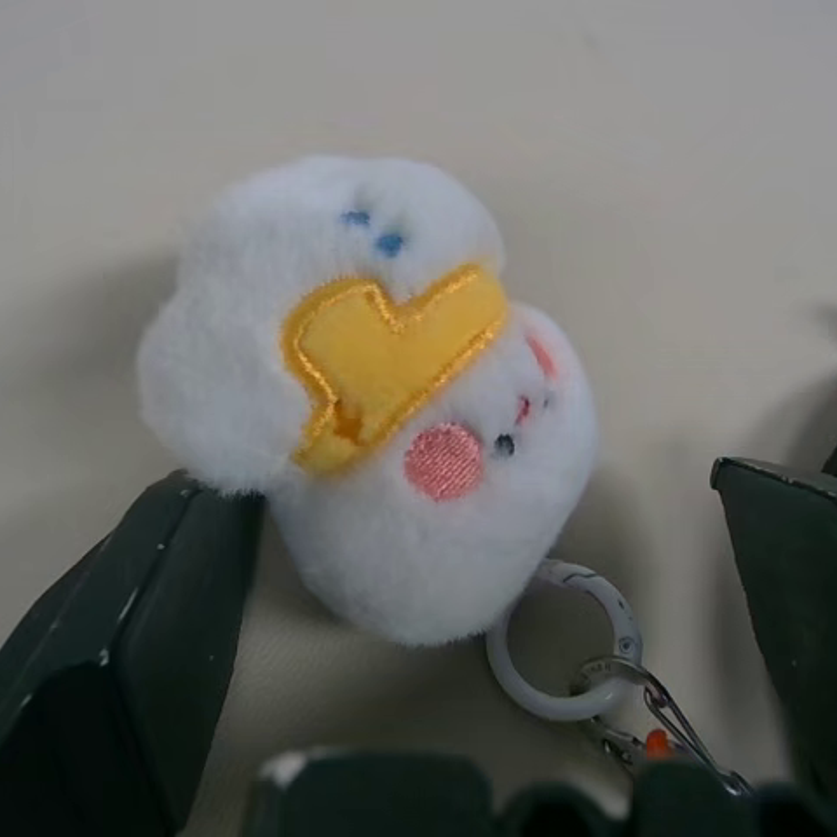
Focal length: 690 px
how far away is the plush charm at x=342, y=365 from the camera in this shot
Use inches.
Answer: ~3.1 in
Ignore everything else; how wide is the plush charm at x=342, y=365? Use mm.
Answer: ~60 mm
